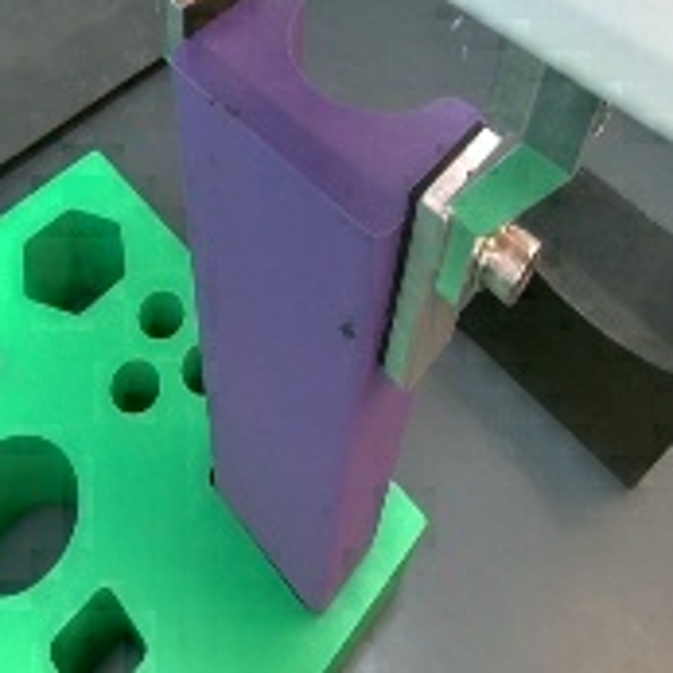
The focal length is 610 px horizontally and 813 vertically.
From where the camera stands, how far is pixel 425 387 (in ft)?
1.114

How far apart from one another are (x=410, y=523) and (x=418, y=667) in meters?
0.058

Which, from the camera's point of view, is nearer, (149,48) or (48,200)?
(48,200)

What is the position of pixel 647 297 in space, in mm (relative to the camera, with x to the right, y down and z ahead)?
(178, -16, 372)

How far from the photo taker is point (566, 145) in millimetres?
97

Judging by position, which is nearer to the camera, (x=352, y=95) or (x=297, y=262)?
(x=297, y=262)

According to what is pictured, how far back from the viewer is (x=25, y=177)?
14.62 inches

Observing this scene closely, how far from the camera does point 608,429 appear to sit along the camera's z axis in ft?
1.046

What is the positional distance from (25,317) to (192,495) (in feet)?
0.346

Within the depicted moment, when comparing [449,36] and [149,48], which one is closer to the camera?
[149,48]

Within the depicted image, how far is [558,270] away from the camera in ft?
1.270

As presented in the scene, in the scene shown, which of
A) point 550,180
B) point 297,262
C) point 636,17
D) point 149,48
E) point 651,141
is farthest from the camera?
point 651,141

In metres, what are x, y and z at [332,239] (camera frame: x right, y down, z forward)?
(-0.001, -0.014, 0.115)

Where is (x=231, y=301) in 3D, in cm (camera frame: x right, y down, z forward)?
(-2.7, -0.7, 15.4)

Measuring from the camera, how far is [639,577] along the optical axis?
304 millimetres

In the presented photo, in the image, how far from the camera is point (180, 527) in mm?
232

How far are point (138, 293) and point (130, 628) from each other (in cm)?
11.6

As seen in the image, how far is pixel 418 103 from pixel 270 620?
0.320 m

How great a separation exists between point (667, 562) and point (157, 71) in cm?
38.9

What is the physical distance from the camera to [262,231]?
0.426 ft

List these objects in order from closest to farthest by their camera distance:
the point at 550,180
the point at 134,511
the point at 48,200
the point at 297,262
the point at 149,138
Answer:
the point at 550,180
the point at 297,262
the point at 134,511
the point at 48,200
the point at 149,138

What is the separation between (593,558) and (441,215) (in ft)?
0.801

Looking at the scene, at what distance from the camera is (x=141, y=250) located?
29.4cm
